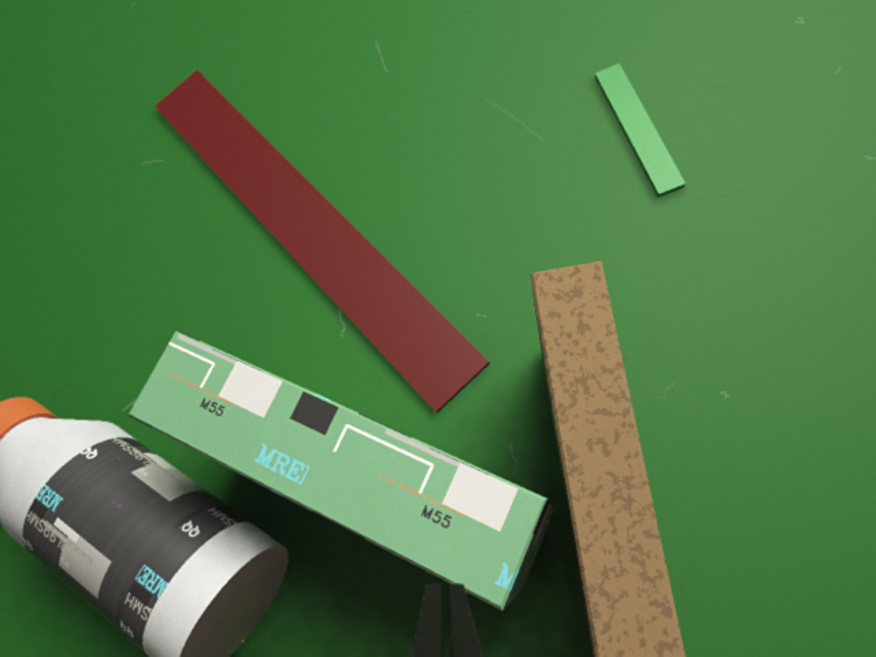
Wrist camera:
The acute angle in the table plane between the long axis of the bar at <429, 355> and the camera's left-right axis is 48°.
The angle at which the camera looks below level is 69°.
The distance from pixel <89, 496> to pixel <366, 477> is 4.2 in.
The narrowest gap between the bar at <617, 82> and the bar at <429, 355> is 3.8 in.
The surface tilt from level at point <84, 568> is 24°.
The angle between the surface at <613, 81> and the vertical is 90°.
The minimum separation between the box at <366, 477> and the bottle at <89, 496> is 0.6 in.
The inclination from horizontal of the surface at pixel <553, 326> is 0°.
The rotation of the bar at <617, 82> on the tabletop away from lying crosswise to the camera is 72°.
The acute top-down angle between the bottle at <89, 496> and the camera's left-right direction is 31°.
